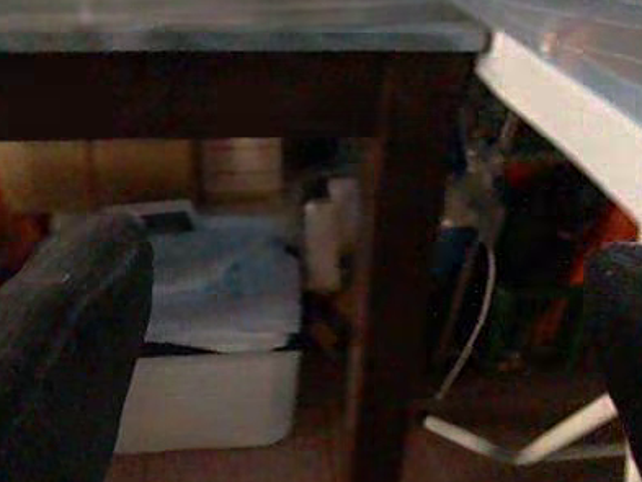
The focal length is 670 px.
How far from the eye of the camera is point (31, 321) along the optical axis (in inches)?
2.74

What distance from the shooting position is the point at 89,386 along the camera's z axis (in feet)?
0.248

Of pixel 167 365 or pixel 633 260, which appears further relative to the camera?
pixel 167 365

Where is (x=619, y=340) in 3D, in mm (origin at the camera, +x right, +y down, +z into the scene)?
(42, 14, 92)

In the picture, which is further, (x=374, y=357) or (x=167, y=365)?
(x=167, y=365)

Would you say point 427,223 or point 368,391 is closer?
point 427,223

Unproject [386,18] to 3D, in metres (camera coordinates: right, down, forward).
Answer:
(0.048, -0.164, 0.481)

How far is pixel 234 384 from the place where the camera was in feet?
2.993

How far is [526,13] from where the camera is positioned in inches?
20.10

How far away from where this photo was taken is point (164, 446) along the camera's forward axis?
989 millimetres

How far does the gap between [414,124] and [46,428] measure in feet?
1.537

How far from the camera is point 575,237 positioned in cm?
99.9

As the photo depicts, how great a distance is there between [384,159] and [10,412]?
48.0cm

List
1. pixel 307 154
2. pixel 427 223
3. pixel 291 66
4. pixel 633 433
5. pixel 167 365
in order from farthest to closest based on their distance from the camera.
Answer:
1. pixel 307 154
2. pixel 167 365
3. pixel 427 223
4. pixel 291 66
5. pixel 633 433

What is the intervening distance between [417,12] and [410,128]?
88 millimetres

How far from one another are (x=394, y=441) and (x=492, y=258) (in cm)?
30.1

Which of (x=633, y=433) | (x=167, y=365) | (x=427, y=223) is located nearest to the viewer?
(x=633, y=433)

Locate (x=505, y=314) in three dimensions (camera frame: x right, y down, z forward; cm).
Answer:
(27.7, 11.0, 99.4)

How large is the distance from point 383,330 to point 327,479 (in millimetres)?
425

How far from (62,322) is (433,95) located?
1.499 feet

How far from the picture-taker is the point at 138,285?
0.301 feet

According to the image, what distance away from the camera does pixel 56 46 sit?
435 millimetres

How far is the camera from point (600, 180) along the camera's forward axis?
337mm
